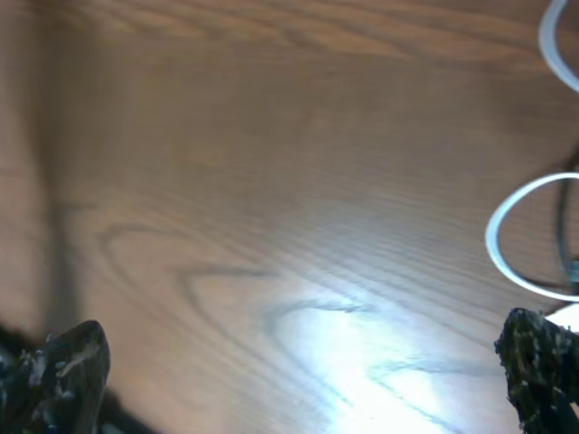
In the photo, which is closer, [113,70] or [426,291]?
[426,291]

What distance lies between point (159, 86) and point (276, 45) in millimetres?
127

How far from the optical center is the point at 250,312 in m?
0.332

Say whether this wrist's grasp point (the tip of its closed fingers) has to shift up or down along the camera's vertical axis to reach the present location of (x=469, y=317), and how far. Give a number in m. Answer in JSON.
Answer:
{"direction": "down", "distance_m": 0.032}

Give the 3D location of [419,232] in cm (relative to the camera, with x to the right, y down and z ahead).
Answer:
(8.9, 1.0, 26.7)

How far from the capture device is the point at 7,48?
1.580 feet

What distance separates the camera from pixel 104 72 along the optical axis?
0.404 m

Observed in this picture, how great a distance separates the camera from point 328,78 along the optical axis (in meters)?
0.293

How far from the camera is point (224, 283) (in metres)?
0.342

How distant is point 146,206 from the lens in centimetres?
38.2

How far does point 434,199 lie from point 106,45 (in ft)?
1.177

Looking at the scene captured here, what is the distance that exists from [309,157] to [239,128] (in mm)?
70

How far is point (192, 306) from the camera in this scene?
1.183 feet

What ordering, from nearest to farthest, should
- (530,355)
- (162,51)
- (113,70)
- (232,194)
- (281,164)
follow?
(530,355), (281,164), (232,194), (162,51), (113,70)

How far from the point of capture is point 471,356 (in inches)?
10.05

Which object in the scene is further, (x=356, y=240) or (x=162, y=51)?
(x=162, y=51)

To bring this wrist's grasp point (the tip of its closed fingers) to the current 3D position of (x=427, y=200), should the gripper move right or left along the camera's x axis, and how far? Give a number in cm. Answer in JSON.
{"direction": "right", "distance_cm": 9.3}

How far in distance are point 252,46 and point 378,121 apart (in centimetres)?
12.7

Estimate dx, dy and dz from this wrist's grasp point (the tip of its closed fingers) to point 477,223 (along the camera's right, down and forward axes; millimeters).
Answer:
(121, -30, 156)

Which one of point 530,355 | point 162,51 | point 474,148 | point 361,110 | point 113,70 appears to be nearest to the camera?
point 530,355

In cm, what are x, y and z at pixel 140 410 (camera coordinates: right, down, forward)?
(-15.0, 19.6, 39.5)

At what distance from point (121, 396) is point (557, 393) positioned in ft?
1.413

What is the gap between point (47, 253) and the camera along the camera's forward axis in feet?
1.497

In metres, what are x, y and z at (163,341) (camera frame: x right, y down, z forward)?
(-0.121, 0.120, 0.378)

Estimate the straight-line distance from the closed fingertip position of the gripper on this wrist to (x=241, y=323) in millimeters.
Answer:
251

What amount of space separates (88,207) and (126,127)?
10.0 cm

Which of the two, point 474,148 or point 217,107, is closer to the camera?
point 474,148
